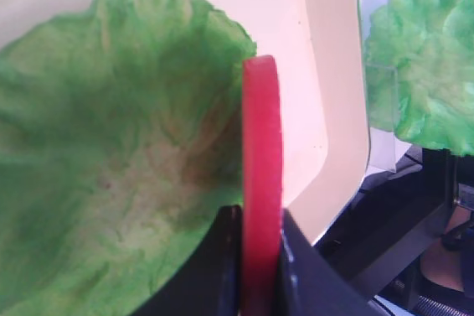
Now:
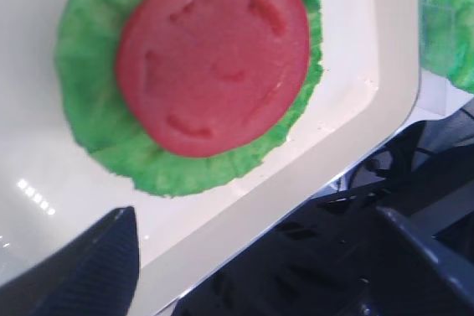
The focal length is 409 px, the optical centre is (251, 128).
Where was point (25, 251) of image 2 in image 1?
out of view
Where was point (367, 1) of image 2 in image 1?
[309, 66]
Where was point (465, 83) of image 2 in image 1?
[409, 135]
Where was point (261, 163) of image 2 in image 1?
hidden
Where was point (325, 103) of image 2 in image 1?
hidden
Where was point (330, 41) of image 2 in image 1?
hidden
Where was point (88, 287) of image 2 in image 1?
on the gripper
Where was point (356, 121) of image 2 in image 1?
[311, 190]
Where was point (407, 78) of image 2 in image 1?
[358, 140]
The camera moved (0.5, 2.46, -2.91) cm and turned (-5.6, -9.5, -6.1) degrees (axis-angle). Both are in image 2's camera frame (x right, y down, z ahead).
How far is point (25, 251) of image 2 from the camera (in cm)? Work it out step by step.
In image 1: out of view, so can't triangulate
Depth by eye ≈ 18.5 cm
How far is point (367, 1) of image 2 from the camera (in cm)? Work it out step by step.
In image 1: (309, 66)
Lens distortion: small
Corrected for the turn = (309, 66) rotated by (5.6, 9.5, 6.1) degrees = (391, 32)
Disparity in y = 32 - 1 = 31 px
Pixels from centre = 32 - 128 = -96 px
Depth = (focal length × move down - pixels from centre × move ahead) / disparity = (409 × 2.46 - (-96) × (-2.91)) / 31 = (1006.14 - 279.36) / 31 = 726.78 / 31 = 23.4 cm
